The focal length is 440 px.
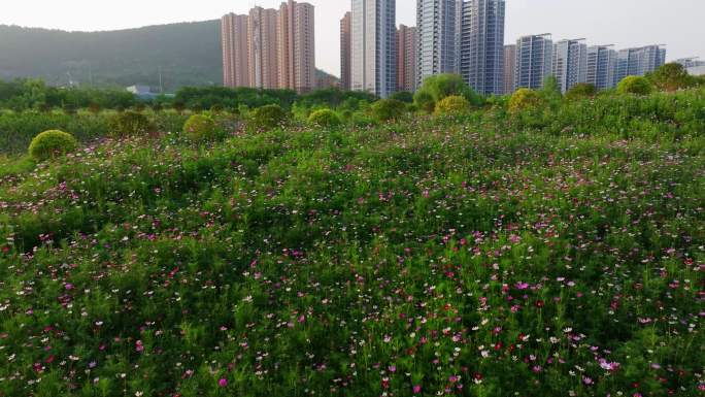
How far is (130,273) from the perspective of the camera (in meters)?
4.59

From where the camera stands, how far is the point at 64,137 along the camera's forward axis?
12016mm

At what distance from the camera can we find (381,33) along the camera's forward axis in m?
74.1

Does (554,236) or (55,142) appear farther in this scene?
(55,142)

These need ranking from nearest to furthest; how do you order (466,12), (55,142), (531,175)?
(531,175), (55,142), (466,12)

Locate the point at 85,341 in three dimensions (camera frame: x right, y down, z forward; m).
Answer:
(-2.25, 1.20, 3.73)

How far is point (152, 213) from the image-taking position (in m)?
6.50

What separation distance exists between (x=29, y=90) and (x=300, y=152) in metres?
38.5

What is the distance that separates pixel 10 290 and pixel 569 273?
214 inches

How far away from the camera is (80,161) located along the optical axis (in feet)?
27.6

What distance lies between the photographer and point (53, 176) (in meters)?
7.62

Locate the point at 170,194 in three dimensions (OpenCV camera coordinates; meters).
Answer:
(-3.00, -0.07, 7.33)

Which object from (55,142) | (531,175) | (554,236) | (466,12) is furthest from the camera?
(466,12)

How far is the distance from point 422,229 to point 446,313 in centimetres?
205

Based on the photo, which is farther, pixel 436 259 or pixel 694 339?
pixel 436 259

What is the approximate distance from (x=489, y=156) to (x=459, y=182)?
2286 millimetres

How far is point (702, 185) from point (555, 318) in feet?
14.2

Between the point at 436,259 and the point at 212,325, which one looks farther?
the point at 436,259

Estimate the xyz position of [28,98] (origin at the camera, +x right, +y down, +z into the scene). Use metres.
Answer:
(-25.21, -7.78, 34.53)

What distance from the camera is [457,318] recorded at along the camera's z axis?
3693 mm

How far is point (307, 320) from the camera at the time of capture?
13.0ft

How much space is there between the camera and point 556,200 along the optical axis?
6.02m

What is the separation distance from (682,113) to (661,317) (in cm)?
1046
